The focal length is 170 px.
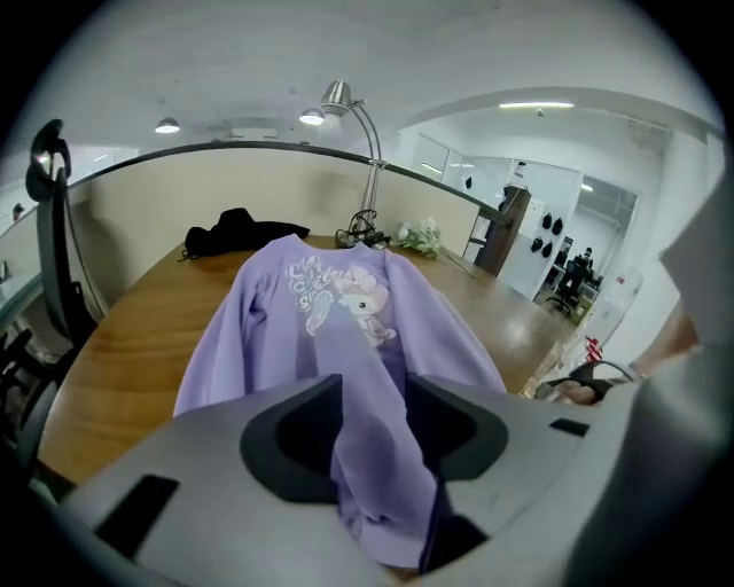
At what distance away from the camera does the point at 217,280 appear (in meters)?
0.242

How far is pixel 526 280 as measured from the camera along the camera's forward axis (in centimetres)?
231.3

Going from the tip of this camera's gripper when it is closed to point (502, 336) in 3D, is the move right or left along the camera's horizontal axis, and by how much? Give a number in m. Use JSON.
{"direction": "right", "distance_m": 0.229}

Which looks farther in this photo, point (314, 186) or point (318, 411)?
point (314, 186)

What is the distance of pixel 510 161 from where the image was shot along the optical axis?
7.283 feet

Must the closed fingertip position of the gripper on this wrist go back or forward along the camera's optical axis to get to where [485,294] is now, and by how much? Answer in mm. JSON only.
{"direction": "forward", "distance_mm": 298}

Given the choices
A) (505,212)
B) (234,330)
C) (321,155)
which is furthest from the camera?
(505,212)

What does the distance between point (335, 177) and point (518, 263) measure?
10.838 ft

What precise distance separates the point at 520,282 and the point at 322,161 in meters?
3.376

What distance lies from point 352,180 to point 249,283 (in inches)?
18.54

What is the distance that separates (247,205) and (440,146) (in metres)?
4.197

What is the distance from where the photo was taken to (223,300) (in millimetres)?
206

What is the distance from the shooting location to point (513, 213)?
103.5 centimetres

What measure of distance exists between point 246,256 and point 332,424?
396mm

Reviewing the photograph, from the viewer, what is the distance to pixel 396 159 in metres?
2.781

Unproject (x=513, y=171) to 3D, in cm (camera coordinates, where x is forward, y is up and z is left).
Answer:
(223.7, 220.9, -262.4)

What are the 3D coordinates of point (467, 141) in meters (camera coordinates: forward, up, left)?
(2.741, 3.255, -2.105)

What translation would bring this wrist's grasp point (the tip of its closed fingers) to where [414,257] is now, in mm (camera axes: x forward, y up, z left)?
(431, 163, -135)

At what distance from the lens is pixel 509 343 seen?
24.4cm

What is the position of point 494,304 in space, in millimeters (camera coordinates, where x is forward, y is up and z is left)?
(363, -31, -300)

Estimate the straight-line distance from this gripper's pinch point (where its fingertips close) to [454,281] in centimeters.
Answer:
40.0

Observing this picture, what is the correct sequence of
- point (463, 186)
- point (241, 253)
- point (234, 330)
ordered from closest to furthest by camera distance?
point (234, 330) < point (241, 253) < point (463, 186)

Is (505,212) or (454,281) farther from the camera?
(505,212)

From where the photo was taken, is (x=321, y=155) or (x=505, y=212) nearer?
(x=321, y=155)

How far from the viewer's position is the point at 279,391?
6.6cm

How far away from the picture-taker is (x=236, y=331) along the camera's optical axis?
134mm

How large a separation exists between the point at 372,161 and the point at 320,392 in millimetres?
495
